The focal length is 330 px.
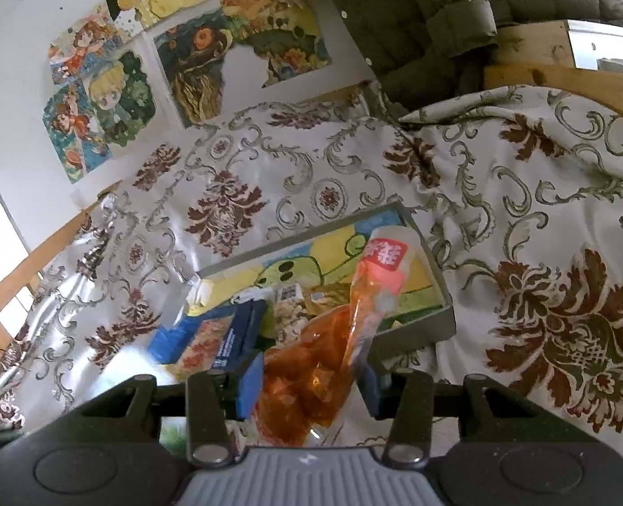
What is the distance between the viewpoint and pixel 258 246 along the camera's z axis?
0.555 meters

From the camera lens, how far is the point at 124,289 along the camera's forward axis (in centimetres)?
56.6

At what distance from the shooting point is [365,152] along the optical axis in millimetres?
596

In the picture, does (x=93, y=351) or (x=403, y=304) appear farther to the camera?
(x=93, y=351)

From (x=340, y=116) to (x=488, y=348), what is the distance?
0.759 metres

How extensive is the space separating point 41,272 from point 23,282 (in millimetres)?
71

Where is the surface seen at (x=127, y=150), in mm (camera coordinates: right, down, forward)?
(-669, -386, 1041)

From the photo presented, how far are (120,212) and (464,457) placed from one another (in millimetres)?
856

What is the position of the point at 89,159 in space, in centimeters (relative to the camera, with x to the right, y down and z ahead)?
(-84.9, -37.7, 104.0)

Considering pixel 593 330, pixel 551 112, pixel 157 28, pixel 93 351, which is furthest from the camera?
pixel 157 28

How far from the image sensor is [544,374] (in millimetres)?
178

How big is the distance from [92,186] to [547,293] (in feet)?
4.599

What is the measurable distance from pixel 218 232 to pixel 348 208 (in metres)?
0.239

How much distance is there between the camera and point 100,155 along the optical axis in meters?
1.038

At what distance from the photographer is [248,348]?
31.3 cm

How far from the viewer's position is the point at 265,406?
127 mm

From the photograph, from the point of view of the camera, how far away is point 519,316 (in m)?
0.249

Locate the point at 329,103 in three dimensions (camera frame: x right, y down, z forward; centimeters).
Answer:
(5.0, -42.7, 87.9)

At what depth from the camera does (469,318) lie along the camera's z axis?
0.901 ft

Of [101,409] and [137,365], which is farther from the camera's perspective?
[137,365]

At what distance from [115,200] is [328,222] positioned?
654 millimetres

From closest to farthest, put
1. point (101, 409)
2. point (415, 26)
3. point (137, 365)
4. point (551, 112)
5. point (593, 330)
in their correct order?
point (101, 409) → point (593, 330) → point (551, 112) → point (137, 365) → point (415, 26)

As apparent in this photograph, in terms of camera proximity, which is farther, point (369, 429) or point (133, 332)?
point (133, 332)
